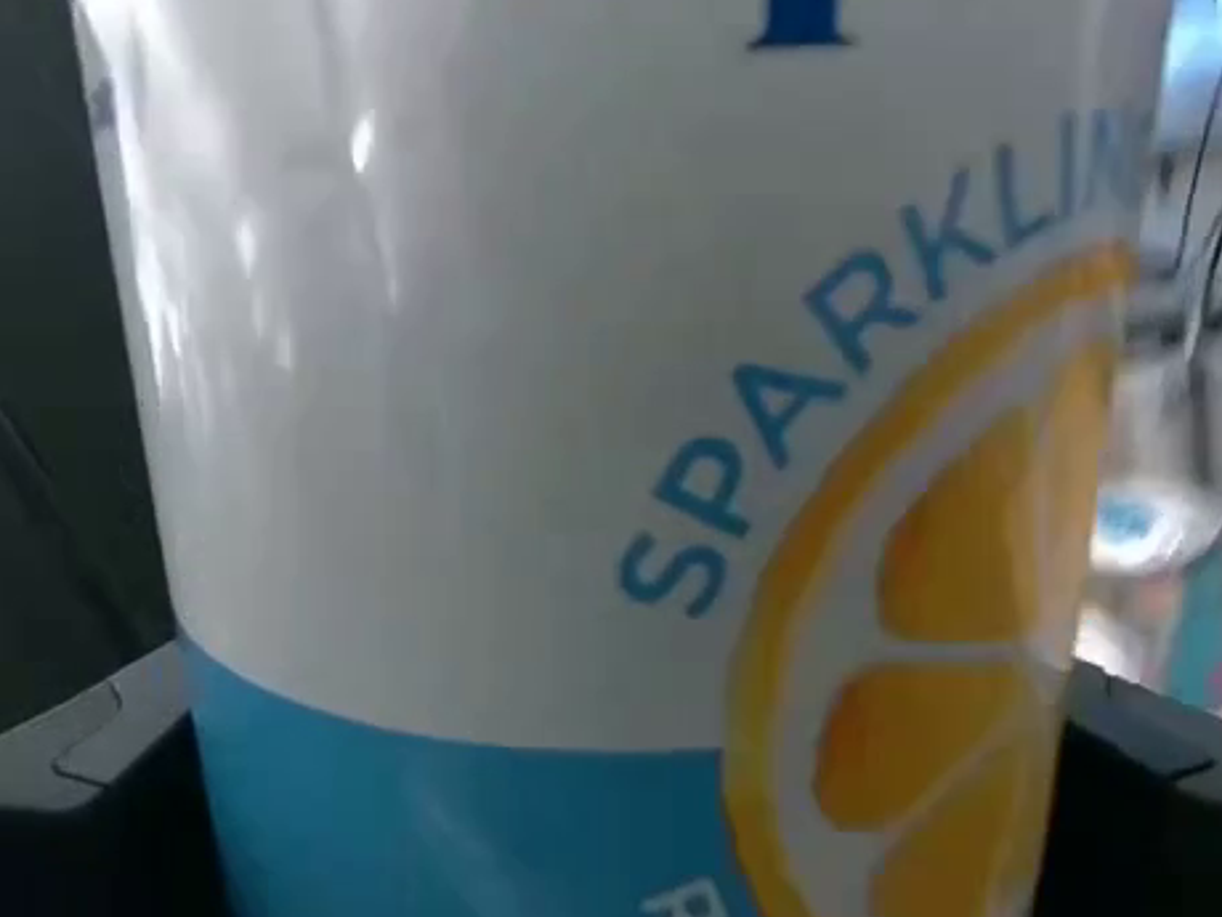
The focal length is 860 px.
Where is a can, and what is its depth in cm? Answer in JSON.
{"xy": [628, 269], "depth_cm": 4.8}
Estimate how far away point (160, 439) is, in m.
0.063
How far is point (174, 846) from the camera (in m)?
0.068
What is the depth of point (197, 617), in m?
0.065
